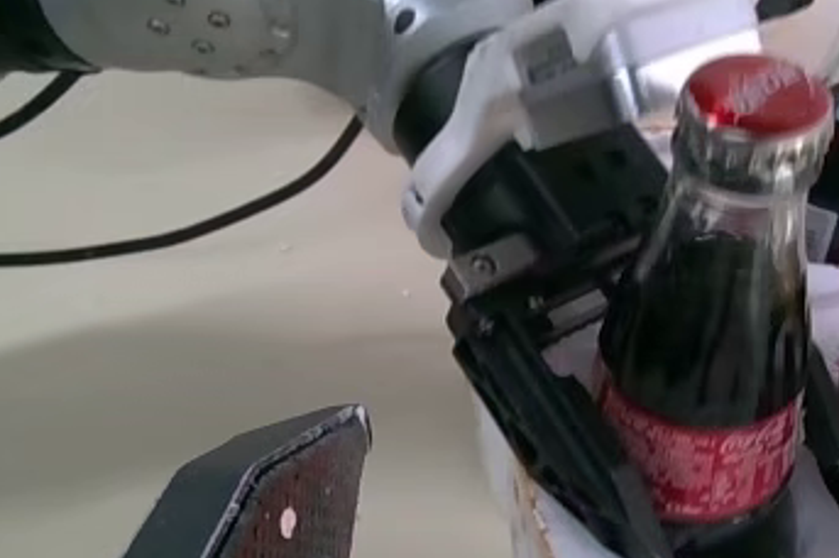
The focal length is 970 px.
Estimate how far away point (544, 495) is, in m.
0.257
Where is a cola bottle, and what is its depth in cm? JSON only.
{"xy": [717, 351], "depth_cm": 21.0}
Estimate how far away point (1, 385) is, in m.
0.391
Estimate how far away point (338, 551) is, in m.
0.093
